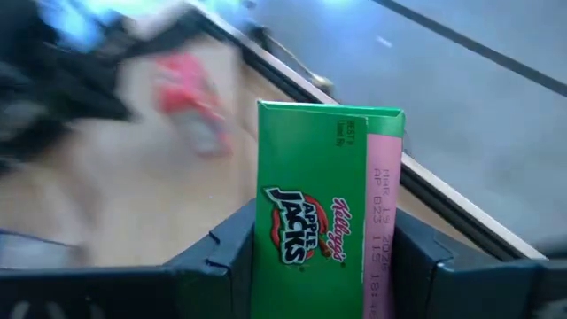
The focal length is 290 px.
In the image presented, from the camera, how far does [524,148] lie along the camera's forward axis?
1.320 meters

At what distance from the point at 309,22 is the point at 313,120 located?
1962 mm

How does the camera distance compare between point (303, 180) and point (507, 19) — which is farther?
point (507, 19)

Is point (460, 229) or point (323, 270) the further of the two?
point (460, 229)

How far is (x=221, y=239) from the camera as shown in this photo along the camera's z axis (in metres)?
0.071

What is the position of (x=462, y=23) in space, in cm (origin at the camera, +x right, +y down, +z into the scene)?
(103.2, -80.8, 169.1)

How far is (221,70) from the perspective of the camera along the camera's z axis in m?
0.484

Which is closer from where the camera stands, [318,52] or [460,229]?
[460,229]

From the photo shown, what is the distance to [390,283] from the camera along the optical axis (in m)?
0.081

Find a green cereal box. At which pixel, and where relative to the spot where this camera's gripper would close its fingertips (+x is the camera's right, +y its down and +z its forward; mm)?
(310, 195), offset (-5, -9, -30)

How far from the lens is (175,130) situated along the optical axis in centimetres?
43.9

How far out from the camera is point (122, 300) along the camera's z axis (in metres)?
0.037

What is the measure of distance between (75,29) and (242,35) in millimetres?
298

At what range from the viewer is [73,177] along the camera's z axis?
1.565 feet

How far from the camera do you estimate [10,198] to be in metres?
0.472

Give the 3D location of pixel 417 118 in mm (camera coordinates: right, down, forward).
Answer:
(648, -208, 1444)

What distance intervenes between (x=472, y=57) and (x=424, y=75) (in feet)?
0.981

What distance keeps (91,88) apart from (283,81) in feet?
0.963
